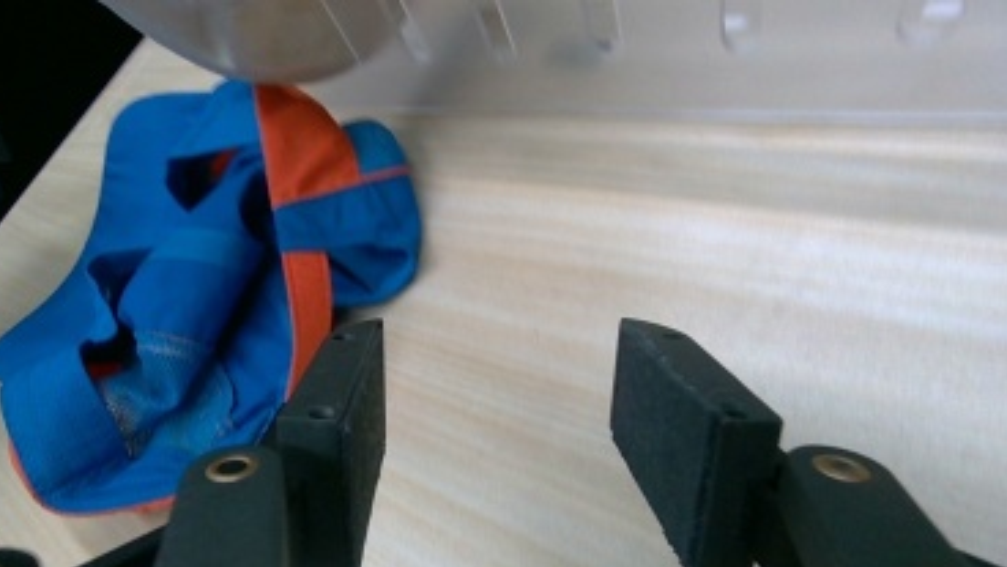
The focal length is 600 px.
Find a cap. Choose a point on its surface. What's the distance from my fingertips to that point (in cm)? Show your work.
Where the fingertips would meet: pixel (497, 362), depth ≈ 11.2 cm
Cap: pixel (201, 313), depth ≈ 22.2 cm
Forward = object depth - fingertip depth = 22.2 - 11.2 = 11.0 cm
Right of the fingertips ≈ -10.2 cm
Down from the fingertips ≈ -1.2 cm
Distance = √(forward² + right² + down²) = √(11.0² + (-10.2)² + (-1.2)²) = 15.0 cm
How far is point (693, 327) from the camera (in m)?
0.16
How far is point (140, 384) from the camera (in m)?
0.23
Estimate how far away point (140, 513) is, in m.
0.22
